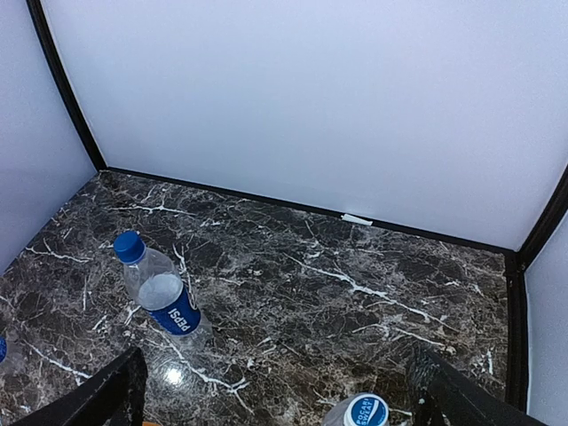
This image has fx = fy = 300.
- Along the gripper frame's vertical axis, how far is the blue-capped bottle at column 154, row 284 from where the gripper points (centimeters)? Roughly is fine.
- The gripper's vertical error to the blue-capped bottle at column 154, row 284, expressed in its own frame, is 11 centimeters down.
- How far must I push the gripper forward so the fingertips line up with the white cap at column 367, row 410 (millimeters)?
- Ignoring sideways offset, the white cap at column 367, row 410 is ahead of the fingertips along the gripper's axis by 38 millimeters.
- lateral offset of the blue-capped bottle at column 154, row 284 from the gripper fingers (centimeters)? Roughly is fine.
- Taken left-right from the claw, the blue-capped bottle at column 154, row 284 is located 13 centimeters to the left.
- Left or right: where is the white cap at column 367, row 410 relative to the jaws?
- Compared with the jaws, the white cap at column 367, row 410 is off to the right.
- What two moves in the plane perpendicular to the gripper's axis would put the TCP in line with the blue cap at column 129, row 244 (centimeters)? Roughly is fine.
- The sideways and vertical offset from the gripper's axis to the blue cap at column 129, row 244 is 15 centimeters to the left and 6 centimeters down.
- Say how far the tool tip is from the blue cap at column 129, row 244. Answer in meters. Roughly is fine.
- Distance from the claw tips to the blue cap at column 129, row 244 is estimated at 0.24 meters.
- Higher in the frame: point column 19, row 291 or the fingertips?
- In the frame, point column 19, row 291 appears higher than the fingertips.
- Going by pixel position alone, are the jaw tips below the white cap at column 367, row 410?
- No.
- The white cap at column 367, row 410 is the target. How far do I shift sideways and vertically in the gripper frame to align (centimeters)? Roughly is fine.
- The alignment correction needed for the white cap at column 367, row 410 in the tool frame is 6 centimeters to the right and 11 centimeters down.
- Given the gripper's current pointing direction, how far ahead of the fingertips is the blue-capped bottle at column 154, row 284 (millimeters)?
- The fingertips would come level with the blue-capped bottle at column 154, row 284 after a forward move of 181 millimeters.
